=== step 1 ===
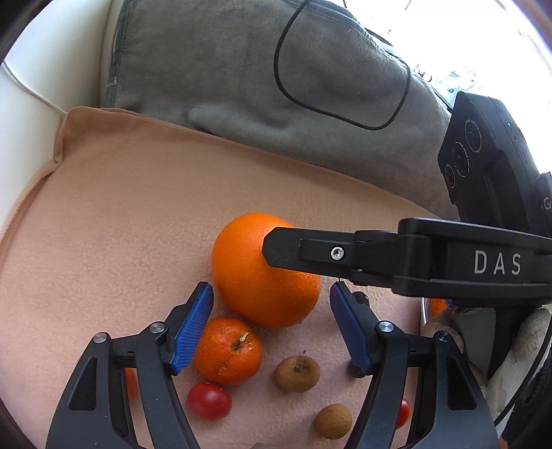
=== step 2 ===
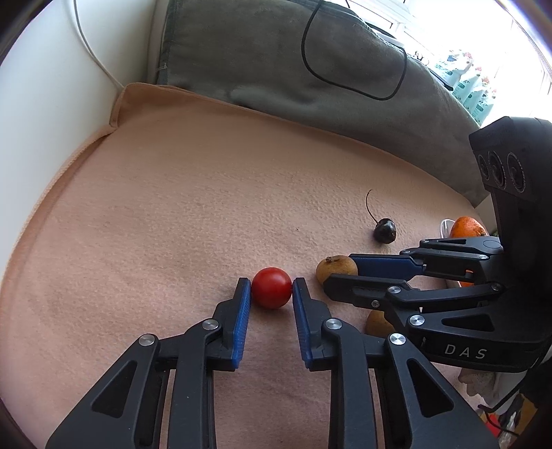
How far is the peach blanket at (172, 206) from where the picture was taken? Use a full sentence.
The photo places the peach blanket at (172, 206) at a depth of 0.148 metres.
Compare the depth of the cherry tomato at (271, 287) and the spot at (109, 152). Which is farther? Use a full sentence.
Checking the cherry tomato at (271, 287) against the spot at (109, 152), the farther from the camera turns out to be the spot at (109, 152).
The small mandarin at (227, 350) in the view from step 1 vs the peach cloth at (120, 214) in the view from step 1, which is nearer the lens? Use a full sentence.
Of the two, the small mandarin at (227, 350) in the view from step 1 and the peach cloth at (120, 214) in the view from step 1, the one nearest the camera is the small mandarin.
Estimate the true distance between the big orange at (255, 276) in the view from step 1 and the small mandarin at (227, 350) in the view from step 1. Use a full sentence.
Measured in 3D, the distance from the big orange at (255, 276) in the view from step 1 to the small mandarin at (227, 350) in the view from step 1 is 0.042 metres.
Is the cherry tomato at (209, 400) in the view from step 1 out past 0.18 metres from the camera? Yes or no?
no
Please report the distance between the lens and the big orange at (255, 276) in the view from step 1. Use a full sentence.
From where the picture was taken, the big orange at (255, 276) in the view from step 1 is about 0.103 metres away.
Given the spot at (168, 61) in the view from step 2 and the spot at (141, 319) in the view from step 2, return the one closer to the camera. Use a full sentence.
From the camera's viewpoint, the closer of the spot at (168, 61) in the view from step 2 and the spot at (141, 319) in the view from step 2 is the spot at (141, 319) in the view from step 2.
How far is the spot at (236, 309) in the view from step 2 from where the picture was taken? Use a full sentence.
By my estimate, the spot at (236, 309) in the view from step 2 is 0.091 metres from the camera.
